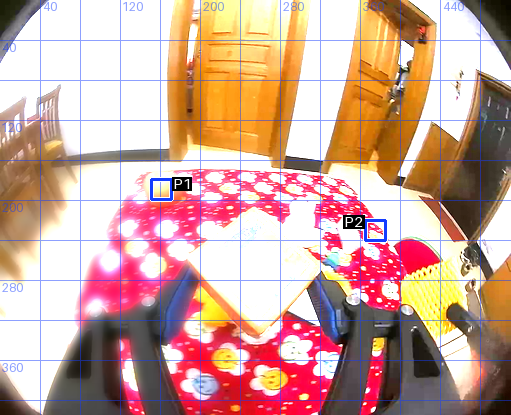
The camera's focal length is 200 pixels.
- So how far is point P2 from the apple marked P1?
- About 0.431 metres.
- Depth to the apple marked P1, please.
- About 0.320 metres.
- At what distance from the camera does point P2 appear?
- About 0.359 metres.
